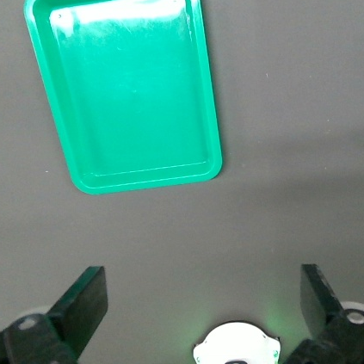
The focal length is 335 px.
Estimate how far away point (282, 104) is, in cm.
56.3
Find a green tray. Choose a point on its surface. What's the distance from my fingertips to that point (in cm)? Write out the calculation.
Where the fingertips would meet: pixel (204, 287), depth ~ 16.4 cm
Green tray: pixel (124, 80), depth ~ 55.0 cm
Forward = object depth - fingertip depth = 55.0 - 16.4 = 38.6 cm
Right of the fingertips ~ -15.7 cm
Down from the fingertips ~ -19.6 cm
Distance = sqrt(forward**2 + right**2 + down**2) = sqrt(38.6**2 + (-15.7)**2 + (-19.6)**2) = 46.1 cm
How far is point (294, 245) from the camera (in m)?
0.645
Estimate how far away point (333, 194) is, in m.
0.613
